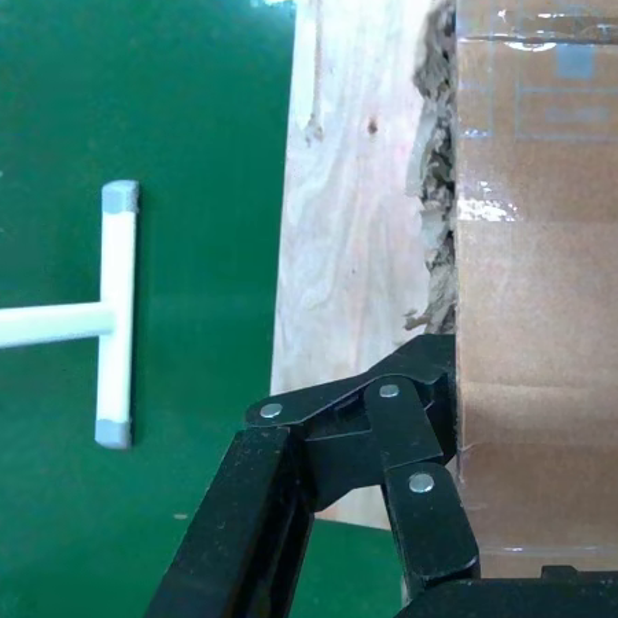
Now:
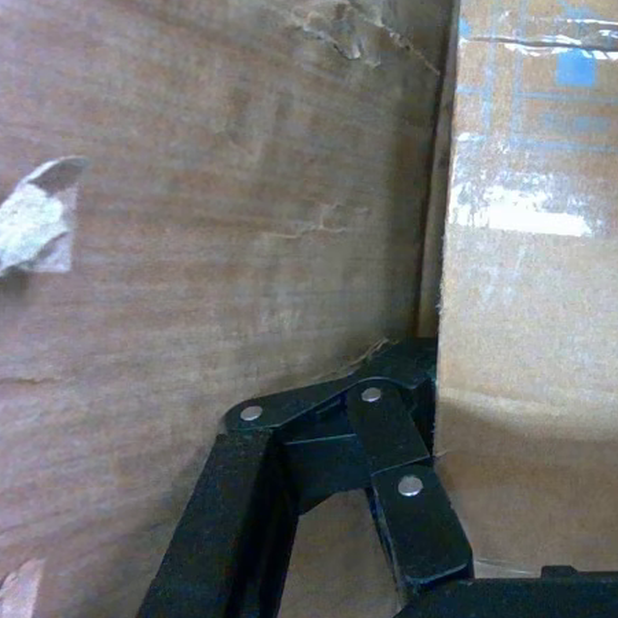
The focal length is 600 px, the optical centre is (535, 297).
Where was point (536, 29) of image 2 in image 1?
moved
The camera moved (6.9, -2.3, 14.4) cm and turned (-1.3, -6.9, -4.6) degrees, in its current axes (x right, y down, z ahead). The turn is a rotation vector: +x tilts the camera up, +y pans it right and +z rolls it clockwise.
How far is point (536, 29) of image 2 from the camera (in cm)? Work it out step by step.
In image 1: it moved, so can't triangulate
Depth ≈ 11.4 cm
